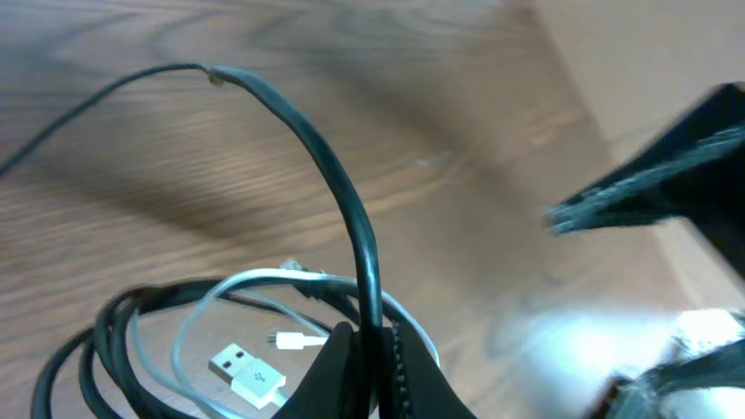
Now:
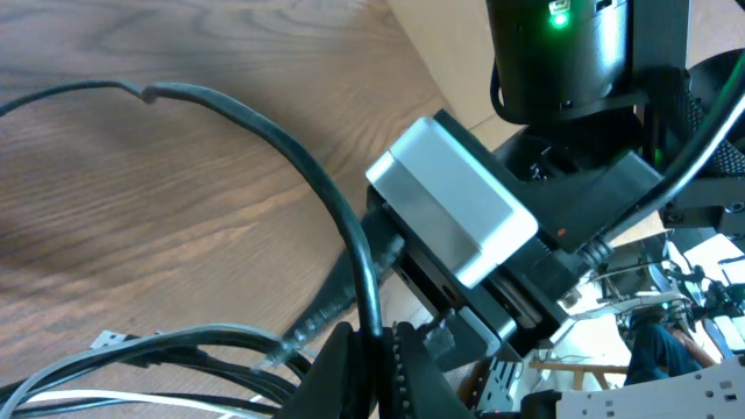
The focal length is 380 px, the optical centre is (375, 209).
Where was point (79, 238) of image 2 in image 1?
[223, 213]
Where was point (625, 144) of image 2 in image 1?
moved
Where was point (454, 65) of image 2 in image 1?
[602, 69]
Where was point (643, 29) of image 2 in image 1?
out of view
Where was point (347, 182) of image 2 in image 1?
[469, 187]
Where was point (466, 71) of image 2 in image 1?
[616, 76]
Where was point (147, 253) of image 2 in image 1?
[275, 235]
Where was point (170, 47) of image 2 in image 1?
[315, 44]
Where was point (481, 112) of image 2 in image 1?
[629, 123]
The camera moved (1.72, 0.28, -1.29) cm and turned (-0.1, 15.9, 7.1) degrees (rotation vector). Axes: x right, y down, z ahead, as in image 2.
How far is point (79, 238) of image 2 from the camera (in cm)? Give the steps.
In image 1: (223, 213)
Lens distortion: small
With the camera's turn undone = (223, 213) rotated by (0.1, -15.9, -7.1) degrees = (84, 242)
Parallax in x = 84 − 79 = 5 px, too small to triangulate
Estimated depth ≈ 31.9 cm
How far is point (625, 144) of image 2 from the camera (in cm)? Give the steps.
In image 1: it moved, so can't triangulate
Estimated depth ≈ 16.8 cm
